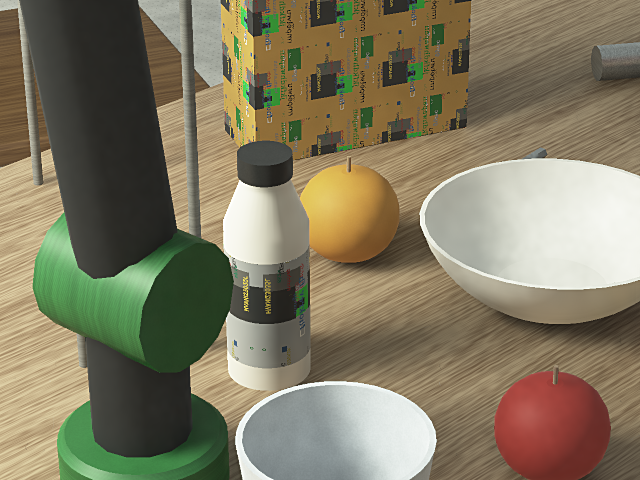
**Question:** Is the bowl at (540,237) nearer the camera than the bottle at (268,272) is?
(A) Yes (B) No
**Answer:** (B) No

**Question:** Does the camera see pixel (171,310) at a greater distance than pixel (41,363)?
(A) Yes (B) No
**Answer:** (B) No

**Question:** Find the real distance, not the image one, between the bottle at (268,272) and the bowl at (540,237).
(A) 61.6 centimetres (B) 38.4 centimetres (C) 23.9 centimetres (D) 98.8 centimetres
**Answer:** (C) 23.9 centimetres

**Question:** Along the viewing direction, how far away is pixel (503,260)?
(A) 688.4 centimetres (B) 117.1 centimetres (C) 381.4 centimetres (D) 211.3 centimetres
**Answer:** (B) 117.1 centimetres

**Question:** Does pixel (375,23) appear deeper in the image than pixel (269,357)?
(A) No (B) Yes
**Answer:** (B) Yes

